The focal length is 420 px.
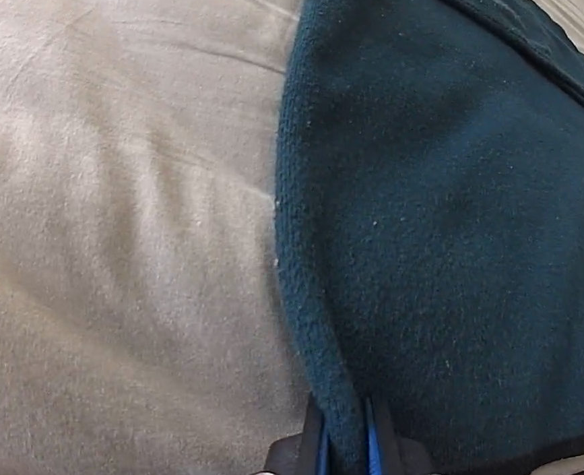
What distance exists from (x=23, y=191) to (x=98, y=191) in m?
0.025

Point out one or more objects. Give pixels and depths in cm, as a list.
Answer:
- beige bed (40,134): 12.0 cm
- dark teal garment (465,182): 19.2 cm

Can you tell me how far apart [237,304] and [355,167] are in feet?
0.254

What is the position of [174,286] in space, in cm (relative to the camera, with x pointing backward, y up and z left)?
(-11.8, -1.4, 3.5)

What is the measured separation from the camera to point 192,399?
107mm

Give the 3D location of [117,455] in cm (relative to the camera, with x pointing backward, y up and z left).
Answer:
(-9.3, -5.5, 4.8)

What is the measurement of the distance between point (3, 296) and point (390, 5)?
26.1 cm

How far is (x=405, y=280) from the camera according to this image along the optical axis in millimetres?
150

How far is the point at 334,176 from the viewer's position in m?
0.160

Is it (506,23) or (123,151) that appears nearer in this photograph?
(123,151)

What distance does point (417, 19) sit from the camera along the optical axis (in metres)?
0.249

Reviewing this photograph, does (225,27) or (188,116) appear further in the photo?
(225,27)

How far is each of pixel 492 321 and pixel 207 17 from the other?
186 millimetres

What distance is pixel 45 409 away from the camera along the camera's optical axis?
8.9 cm

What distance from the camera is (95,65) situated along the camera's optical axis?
13.9 cm

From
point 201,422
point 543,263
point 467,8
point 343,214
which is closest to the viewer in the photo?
point 201,422

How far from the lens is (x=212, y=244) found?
12.8cm

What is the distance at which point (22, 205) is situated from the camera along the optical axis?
4.24 inches
